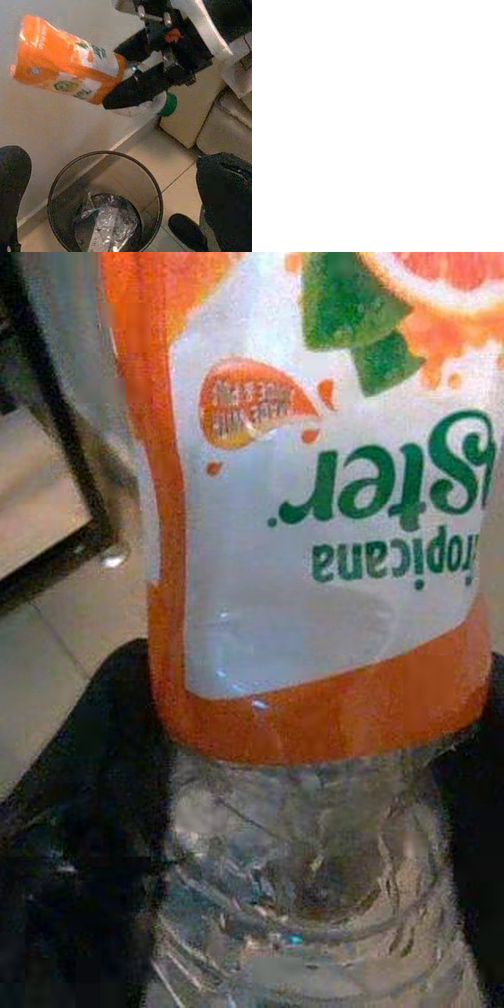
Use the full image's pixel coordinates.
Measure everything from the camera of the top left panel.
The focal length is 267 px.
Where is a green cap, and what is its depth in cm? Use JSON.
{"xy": [170, 103], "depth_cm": 28.3}
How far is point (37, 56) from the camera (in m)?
0.211
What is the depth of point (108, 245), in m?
0.752
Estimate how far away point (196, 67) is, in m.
0.205
